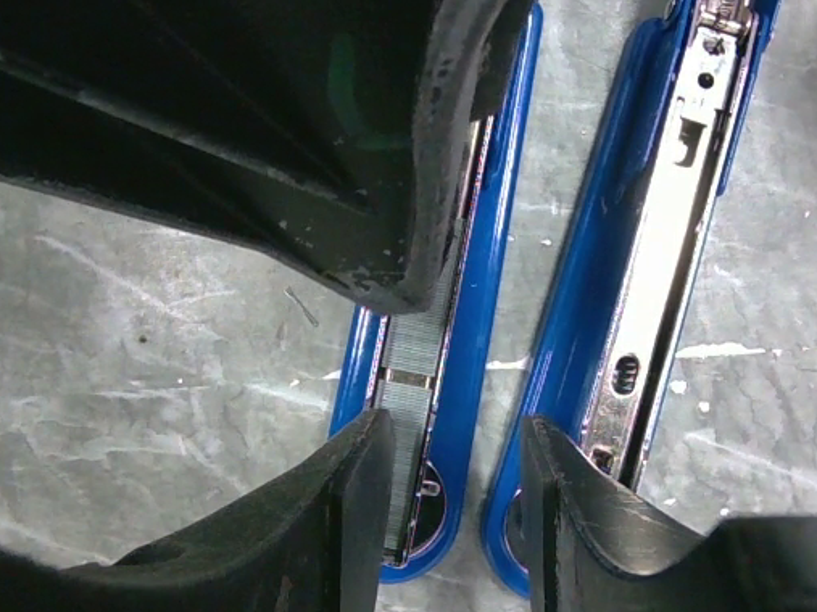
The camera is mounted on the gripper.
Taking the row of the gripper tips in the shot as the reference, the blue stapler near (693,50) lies above it.
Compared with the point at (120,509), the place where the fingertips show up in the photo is higher.
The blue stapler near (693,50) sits 4.1 in from the gripper's fingertips.
